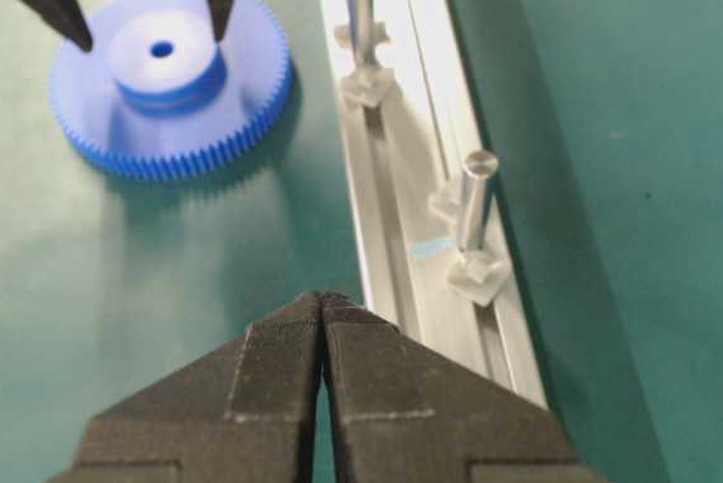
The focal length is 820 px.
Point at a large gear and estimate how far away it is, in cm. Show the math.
Pixel: (164, 104)
Opposite edges: (52, 104), (289, 56)
Size in pixels = √((289 - 52)² + (104 - 56)²) = 242 px
Physical size ≈ 11.5 cm
Depth = focal length · physical size / size in pixels = 820 · 11.5 / 242 = 39.0 cm
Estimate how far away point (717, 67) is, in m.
0.380
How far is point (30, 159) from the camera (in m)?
0.395
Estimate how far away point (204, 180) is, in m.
0.378
